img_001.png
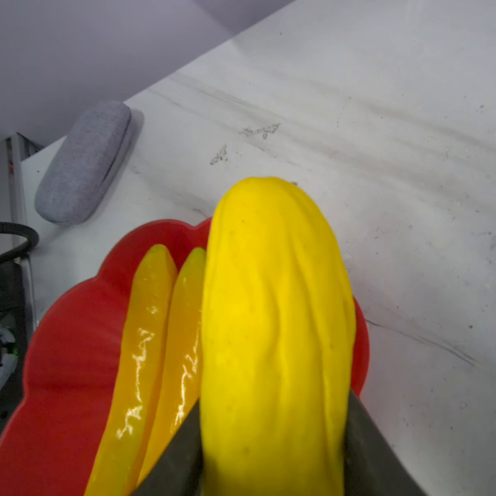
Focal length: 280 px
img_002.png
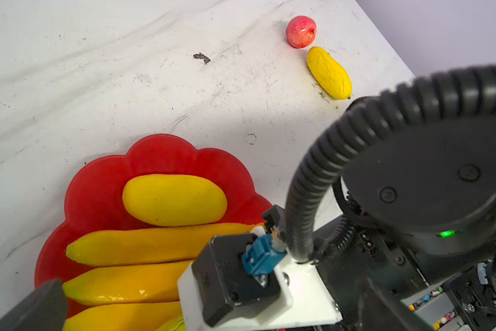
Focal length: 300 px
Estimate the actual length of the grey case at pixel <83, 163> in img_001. In real life, the grey case at pixel <83, 163> in img_001 is about 15.8 centimeters long.
